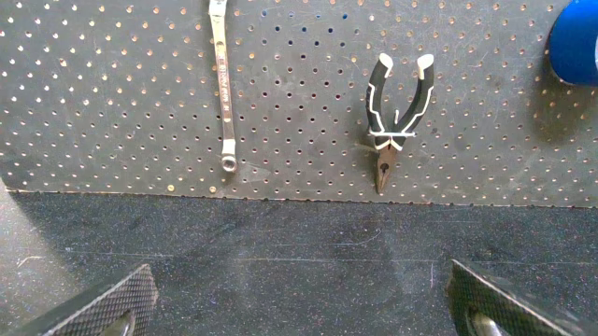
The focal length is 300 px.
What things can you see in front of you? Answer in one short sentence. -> I can see a wrench, a pair of pliers, part of a blue object, a perforated panel and a dark surface below it.
whats the distance gripper tips -> the wrench at pixel column 222, row 85
Reply in plain English. -> 10.1 inches in a straight line.
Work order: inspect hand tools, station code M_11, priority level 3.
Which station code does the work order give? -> Station code M_11
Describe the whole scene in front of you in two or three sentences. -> Two hand tools are set against a grey panel covered in small holes, with a smooth blue object partly in view at the upper right. Below the panel is a dark, scratched surface with nothing lying on it. The textured tips of my gripper show at the two bottom corners.
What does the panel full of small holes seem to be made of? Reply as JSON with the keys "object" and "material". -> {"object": "perforated panel", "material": "metal"}
